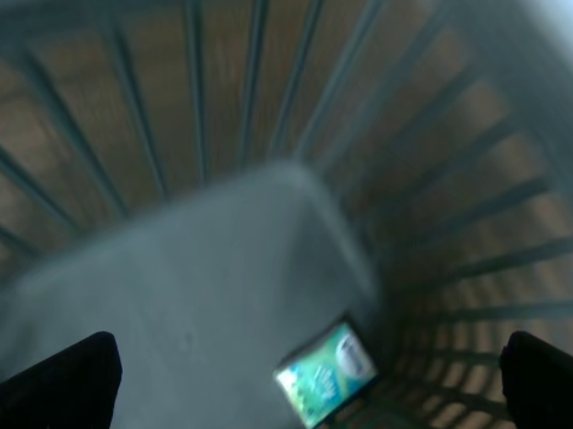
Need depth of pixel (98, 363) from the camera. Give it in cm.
9.2 cm
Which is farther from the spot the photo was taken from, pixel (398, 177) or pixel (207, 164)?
pixel (207, 164)
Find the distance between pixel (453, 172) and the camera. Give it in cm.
23.7 cm
